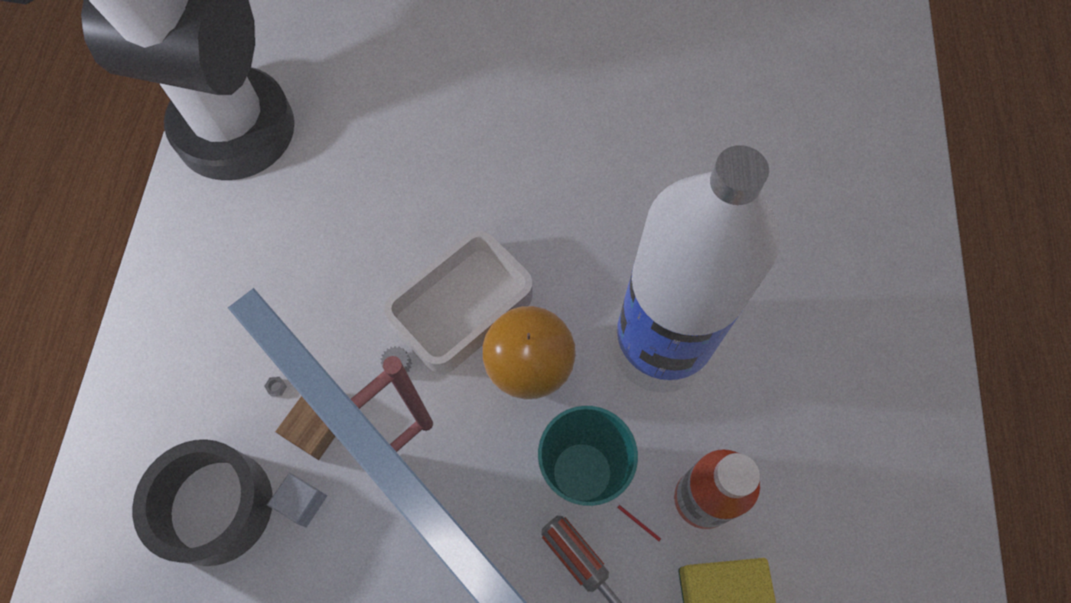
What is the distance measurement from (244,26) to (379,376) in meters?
0.412

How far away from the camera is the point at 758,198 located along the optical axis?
453 mm

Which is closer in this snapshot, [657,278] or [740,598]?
[657,278]

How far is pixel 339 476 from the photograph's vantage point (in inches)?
26.51

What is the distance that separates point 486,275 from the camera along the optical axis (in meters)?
0.743

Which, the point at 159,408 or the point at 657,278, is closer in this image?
the point at 657,278

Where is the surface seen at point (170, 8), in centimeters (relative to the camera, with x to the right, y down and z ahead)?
(-28.9, -23.2, 60.7)

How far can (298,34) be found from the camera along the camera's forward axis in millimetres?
858

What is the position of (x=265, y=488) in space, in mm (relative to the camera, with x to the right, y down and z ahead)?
(-229, 159, 652)

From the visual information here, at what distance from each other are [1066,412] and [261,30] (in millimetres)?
1534

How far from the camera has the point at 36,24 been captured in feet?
5.944

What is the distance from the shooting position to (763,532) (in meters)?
0.655

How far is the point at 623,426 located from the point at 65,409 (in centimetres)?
129.5

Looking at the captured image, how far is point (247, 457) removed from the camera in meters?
0.650

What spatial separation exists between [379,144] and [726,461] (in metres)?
0.482

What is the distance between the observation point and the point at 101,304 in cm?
154.2

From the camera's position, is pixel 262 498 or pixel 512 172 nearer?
pixel 262 498
